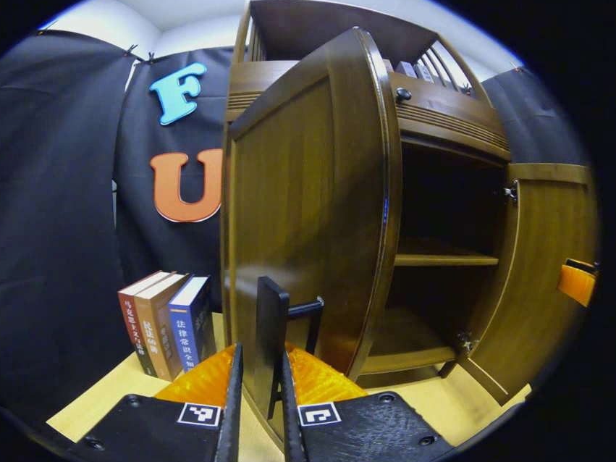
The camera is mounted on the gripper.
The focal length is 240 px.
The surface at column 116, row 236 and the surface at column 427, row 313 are 112 centimeters apart.
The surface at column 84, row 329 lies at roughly 43 centimeters from the camera.
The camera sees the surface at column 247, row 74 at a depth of 29 centimeters.
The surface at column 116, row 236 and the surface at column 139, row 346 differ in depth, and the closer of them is the surface at column 139, row 346.
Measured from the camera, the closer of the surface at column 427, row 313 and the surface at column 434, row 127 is the surface at column 434, row 127.
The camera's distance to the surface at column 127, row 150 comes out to 64 centimeters.
